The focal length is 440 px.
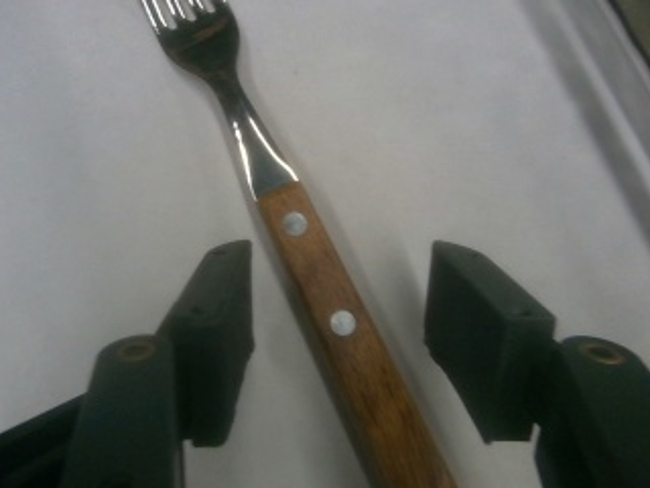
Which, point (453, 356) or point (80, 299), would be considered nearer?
point (453, 356)

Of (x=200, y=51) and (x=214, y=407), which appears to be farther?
(x=200, y=51)

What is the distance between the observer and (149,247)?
119 mm

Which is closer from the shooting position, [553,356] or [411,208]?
[553,356]

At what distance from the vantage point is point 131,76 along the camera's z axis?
0.129 metres

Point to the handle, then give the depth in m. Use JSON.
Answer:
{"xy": [340, 330], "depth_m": 0.088}

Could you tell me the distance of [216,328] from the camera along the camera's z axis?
68 millimetres

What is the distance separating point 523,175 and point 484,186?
0.011 metres

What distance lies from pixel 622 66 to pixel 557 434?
0.119 m

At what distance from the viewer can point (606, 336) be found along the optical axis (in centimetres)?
11.9

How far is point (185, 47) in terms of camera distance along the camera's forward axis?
130 millimetres

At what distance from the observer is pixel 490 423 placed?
74 mm

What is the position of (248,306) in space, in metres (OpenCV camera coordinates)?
(-0.016, 0.013, 0.092)

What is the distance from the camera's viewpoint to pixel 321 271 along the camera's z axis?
92mm

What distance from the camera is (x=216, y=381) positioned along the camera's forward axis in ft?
0.228

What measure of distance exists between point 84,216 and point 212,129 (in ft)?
0.144

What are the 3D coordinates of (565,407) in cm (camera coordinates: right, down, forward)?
(3.2, 2.2, 6.1)

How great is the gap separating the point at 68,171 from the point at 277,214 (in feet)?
0.227
